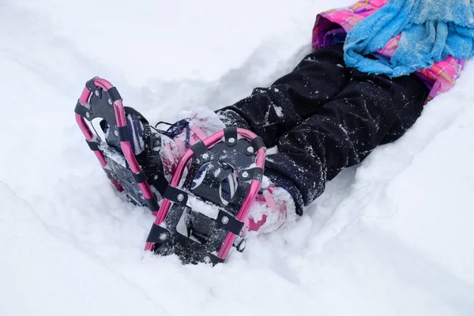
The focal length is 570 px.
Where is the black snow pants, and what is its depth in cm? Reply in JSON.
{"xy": [325, 120], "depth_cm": 134.8}
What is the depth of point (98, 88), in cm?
113.3
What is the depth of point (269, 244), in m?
1.27
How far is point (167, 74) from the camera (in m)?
1.53
